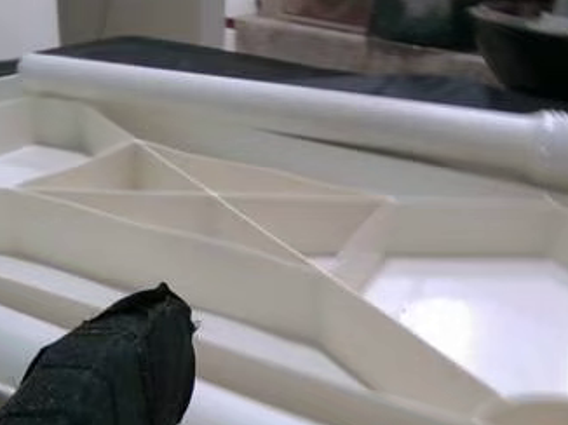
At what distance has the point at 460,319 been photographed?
0.301 m

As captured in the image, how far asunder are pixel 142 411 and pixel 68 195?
0.871 ft

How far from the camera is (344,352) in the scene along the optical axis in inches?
10.03

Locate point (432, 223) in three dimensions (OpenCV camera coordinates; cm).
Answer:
(7.9, 0.6, 36.6)

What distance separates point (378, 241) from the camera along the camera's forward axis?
1.181 ft

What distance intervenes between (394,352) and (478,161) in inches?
7.90

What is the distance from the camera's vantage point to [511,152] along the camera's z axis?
15.65 inches

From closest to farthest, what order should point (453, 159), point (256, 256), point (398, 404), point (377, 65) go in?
point (398, 404), point (256, 256), point (453, 159), point (377, 65)

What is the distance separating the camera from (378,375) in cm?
24.0

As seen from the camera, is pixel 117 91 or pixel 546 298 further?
pixel 117 91

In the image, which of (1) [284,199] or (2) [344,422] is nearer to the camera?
(2) [344,422]

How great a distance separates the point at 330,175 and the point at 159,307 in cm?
33.8

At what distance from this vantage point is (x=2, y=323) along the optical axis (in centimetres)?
22.1

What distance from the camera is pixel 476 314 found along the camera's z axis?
308mm

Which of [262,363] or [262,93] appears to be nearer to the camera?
[262,363]

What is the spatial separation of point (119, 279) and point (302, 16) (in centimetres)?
89.8

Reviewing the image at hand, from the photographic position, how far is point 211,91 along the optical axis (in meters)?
0.460

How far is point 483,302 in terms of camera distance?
320 millimetres

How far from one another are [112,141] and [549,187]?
0.900 feet

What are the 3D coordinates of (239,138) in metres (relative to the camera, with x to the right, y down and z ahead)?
(-0.027, -0.046, 0.452)

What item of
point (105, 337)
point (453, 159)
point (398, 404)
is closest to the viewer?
point (105, 337)

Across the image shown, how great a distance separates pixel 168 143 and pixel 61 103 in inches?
3.44

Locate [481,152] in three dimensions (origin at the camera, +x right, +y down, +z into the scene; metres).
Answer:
(0.116, -0.035, 0.404)
